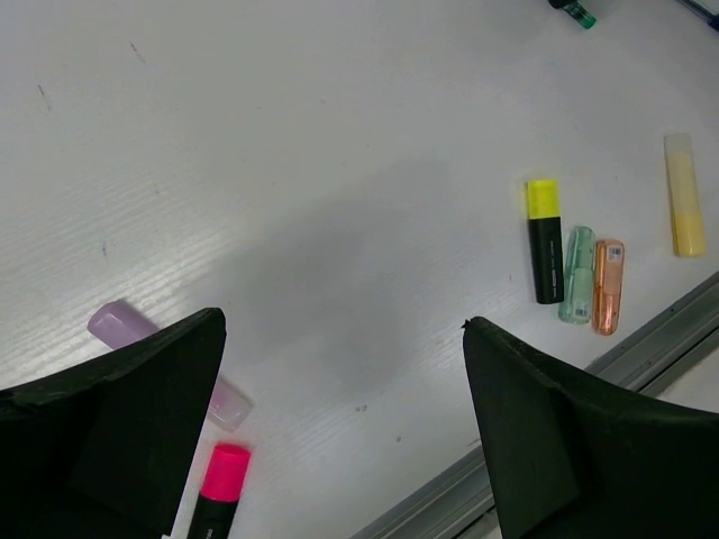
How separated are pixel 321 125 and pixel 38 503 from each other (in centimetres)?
29.9

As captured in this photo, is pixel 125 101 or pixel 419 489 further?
pixel 419 489

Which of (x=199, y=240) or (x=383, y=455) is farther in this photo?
(x=383, y=455)

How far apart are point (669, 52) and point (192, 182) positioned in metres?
0.457

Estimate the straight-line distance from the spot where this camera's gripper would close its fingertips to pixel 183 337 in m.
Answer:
0.052

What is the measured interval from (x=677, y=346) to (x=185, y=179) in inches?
18.51

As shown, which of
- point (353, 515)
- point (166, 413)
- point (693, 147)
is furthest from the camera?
point (693, 147)

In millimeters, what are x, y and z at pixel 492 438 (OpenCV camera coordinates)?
(36, 44, 117)

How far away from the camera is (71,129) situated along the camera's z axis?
28.2cm

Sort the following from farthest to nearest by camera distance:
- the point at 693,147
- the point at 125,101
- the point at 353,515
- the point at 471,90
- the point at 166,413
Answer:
1. the point at 693,147
2. the point at 471,90
3. the point at 353,515
4. the point at 125,101
5. the point at 166,413

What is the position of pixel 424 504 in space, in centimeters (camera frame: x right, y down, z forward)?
(5.2, 18.7, 35.5)

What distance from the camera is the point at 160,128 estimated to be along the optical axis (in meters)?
0.297

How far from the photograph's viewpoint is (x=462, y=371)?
14.14 inches

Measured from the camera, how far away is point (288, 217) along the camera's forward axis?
12.61 inches

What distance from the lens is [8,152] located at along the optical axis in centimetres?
27.2

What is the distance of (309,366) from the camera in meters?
0.324

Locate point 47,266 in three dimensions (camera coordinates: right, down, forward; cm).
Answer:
(-19.8, -0.4, 27.7)

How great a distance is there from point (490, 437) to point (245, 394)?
22.8 centimetres

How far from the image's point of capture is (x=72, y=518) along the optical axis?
0.247 feet

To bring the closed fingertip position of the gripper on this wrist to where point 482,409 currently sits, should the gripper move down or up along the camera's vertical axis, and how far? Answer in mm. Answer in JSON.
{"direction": "down", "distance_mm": 23}

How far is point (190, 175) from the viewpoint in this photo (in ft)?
0.990

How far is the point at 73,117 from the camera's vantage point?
11.10 inches

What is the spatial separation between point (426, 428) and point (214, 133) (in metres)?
0.273

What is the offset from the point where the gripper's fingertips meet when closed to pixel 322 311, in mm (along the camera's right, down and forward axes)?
(-21, 11, 177)

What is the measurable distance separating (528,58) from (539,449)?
0.382 m

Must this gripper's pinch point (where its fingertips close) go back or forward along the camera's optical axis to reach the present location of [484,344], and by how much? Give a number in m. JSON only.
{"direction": "back", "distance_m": 0.024}

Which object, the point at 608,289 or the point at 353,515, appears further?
the point at 608,289
